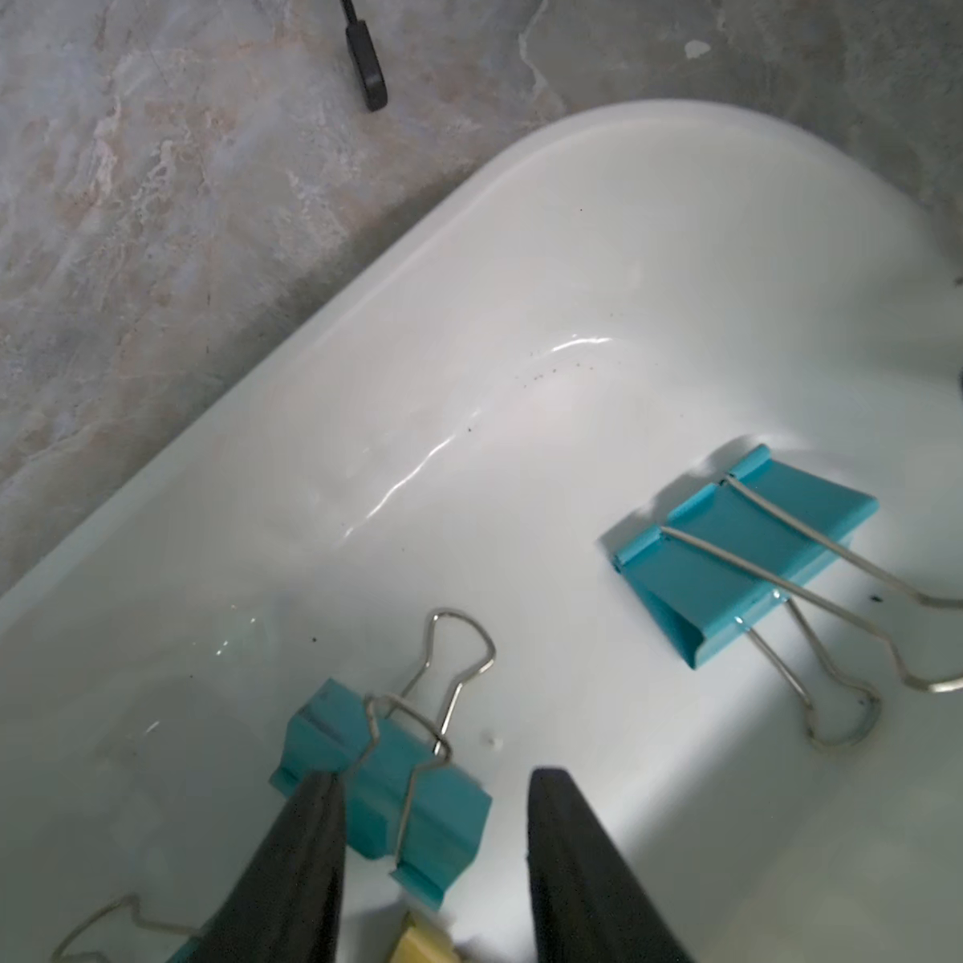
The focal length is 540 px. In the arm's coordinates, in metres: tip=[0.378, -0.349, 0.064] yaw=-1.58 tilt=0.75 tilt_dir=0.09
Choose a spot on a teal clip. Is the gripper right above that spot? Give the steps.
Teal clip: at (382, 792)
Going straight down, the gripper lands at: (450, 750)
Gap right in the image ≈ -0.016 m
Gap up in the image ≈ -0.007 m
Image right, in the arm's axes = (cos(yaw), sin(yaw)) = (cos(-1.58), sin(-1.58)) = (-0.009, -1.000)
Image up, in the arm's axes = (-sin(yaw), cos(yaw)) = (1.000, -0.009)
Move = gap right * image right + gap up * image up = -0.016 * (-0.009, -1.000) + (-0.007) * (1.000, -0.009) = (-0.007, 0.016) m
Goal = tip + move = (0.378, -0.349) + (-0.007, 0.016) = (0.371, -0.333) m
Distance to move = sqrt((-0.007)^2 + 0.016^2) = 0.017 m
Lined up (within 0.02 m)? 0.017 < 0.02, so yes
